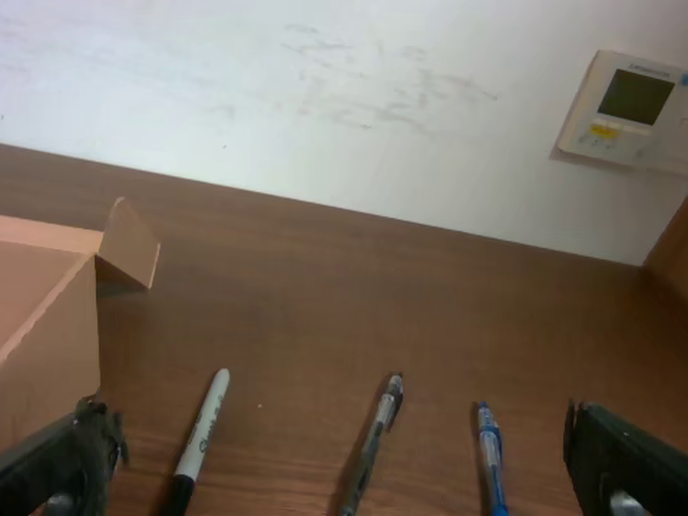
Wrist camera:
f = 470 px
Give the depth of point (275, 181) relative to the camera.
612 mm.
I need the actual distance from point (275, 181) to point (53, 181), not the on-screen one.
255 mm.
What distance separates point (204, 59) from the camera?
533 mm.
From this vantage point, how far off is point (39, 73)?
533 mm.
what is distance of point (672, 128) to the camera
584 mm.
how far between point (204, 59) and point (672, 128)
584 mm.
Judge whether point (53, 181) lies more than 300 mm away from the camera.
Yes.
